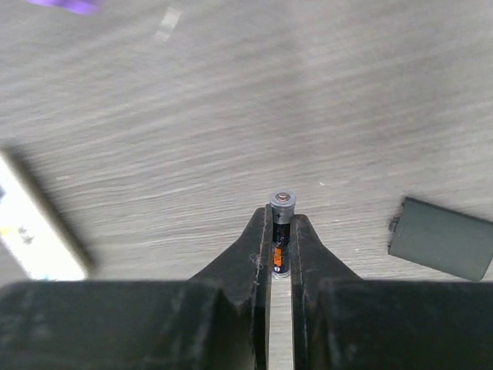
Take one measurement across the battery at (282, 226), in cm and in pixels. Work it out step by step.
Physical span ~ 3.2 cm
Endpoints: (282, 190), (282, 277)
Span in the image = 277 - 190 = 87 px
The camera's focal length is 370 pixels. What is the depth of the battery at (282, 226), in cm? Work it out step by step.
Depth = focal length * physical span / span in the image = 370 * 3.2 / 87 = 13.6 cm
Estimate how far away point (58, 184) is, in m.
0.31
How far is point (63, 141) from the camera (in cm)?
29.6
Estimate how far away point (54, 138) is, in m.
0.30
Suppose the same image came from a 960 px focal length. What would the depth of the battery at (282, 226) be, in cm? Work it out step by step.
Depth = focal length * physical span / span in the image = 960 * 3.2 / 87 = 35.3 cm
